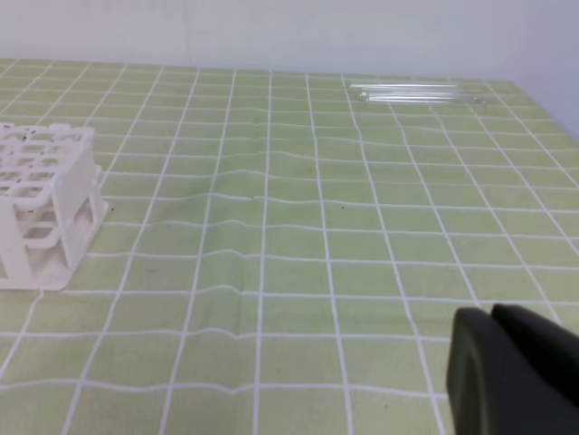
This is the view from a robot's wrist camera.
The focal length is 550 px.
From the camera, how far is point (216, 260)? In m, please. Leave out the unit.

0.390

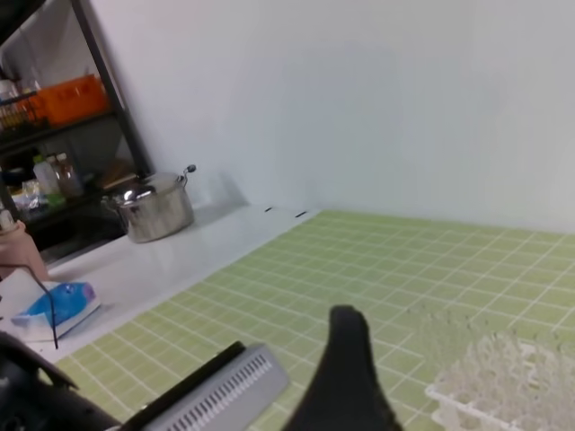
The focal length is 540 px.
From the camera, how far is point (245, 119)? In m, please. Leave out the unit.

1.393

